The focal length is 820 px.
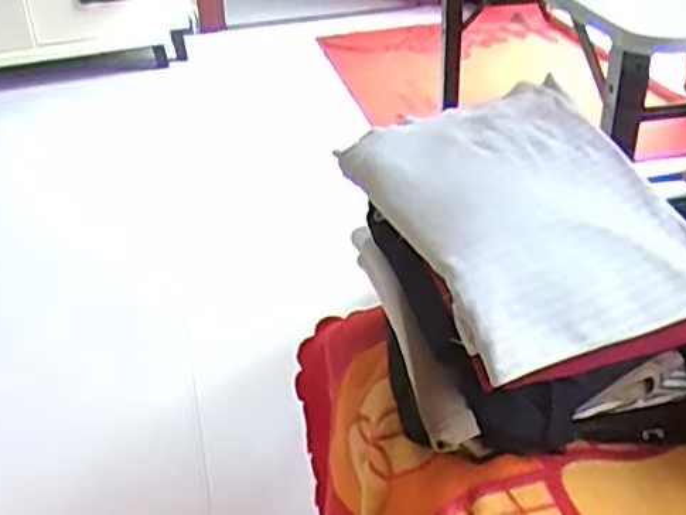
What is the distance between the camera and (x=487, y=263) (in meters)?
0.547

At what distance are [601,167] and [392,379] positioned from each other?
23.0 centimetres

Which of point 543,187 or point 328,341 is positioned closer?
point 543,187

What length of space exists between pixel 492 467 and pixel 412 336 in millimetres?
111

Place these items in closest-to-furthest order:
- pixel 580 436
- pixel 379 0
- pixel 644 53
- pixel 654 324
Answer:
pixel 654 324, pixel 580 436, pixel 644 53, pixel 379 0

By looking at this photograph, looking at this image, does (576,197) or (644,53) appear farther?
(644,53)

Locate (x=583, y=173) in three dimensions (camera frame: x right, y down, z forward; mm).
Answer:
(174, -61, 598)

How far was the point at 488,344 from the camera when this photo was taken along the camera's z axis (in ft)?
1.688

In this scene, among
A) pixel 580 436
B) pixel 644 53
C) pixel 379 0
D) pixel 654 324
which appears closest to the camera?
pixel 654 324

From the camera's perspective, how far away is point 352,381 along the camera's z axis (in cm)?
70.8

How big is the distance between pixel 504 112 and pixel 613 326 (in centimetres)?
20.7

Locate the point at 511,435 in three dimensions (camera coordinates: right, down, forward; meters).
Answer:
(0.113, 0.119, 0.551)

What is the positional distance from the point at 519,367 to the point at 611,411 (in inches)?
5.09

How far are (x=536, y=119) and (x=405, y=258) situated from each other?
0.514ft

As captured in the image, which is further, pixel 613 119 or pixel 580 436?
pixel 613 119

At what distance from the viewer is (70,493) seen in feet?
3.729

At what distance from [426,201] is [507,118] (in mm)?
130

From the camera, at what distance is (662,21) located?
102.3 cm

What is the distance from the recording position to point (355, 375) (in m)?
0.710

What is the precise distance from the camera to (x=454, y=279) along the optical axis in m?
0.524

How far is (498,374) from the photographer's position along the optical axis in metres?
0.509

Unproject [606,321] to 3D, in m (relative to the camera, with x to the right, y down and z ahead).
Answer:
(0.173, 0.042, 0.542)

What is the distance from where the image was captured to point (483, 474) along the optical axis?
1.948 feet
